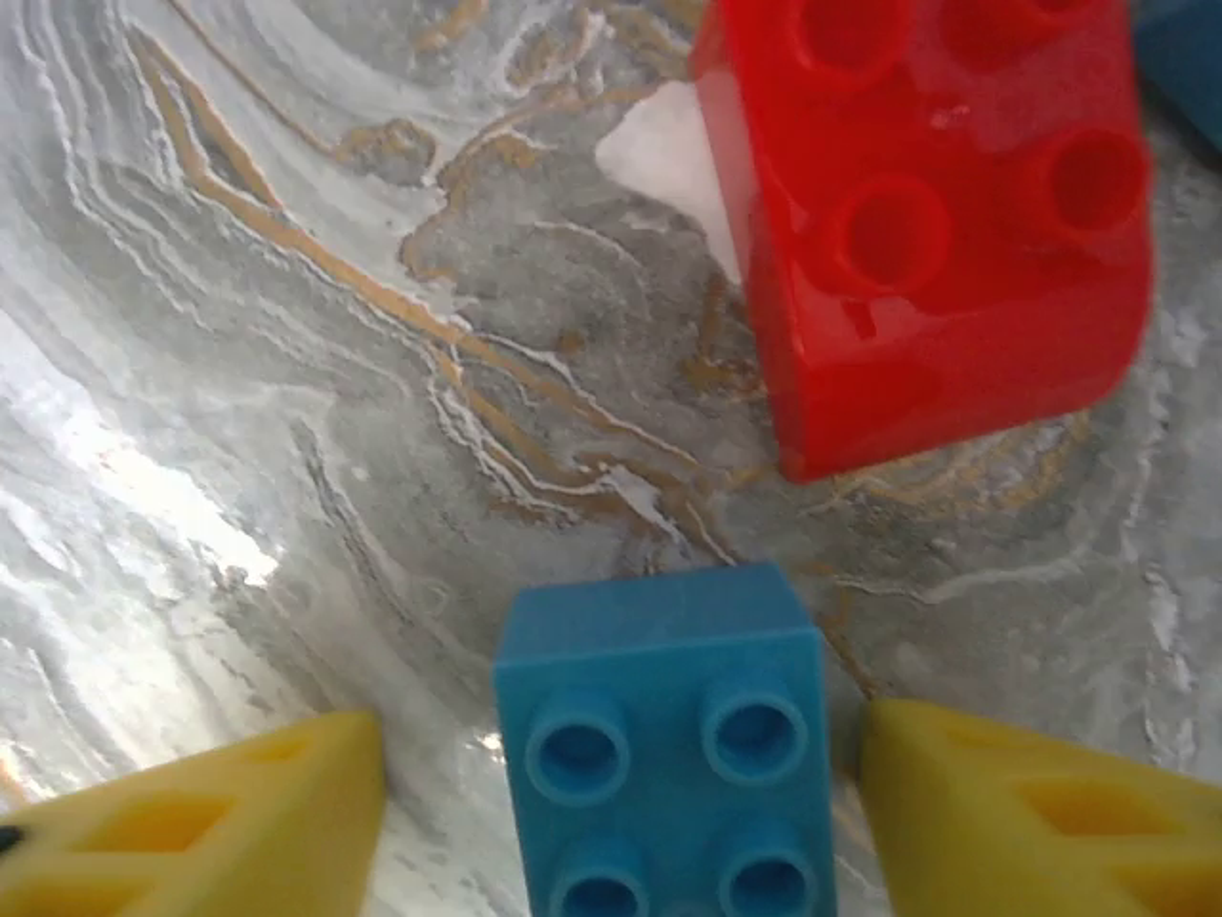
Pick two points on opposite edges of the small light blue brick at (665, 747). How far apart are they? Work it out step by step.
Real size ≈ 3.1 cm
Opposite edges: (506, 755), (825, 739)
Size in pixels = √((825 − 506)² + (755 − 739)²) = 319 px
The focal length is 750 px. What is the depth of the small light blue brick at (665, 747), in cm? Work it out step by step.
Depth = focal length × real size ÷ size in pixels = 750 × 3.1 ÷ 319 = 7.3 cm
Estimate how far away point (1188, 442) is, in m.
0.086
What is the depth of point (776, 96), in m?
0.060
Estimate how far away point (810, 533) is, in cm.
8.8
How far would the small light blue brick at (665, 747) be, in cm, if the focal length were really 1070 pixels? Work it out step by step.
Depth = focal length × real size ÷ size in pixels = 1070 × 3.1 ÷ 319 = 10.4 cm
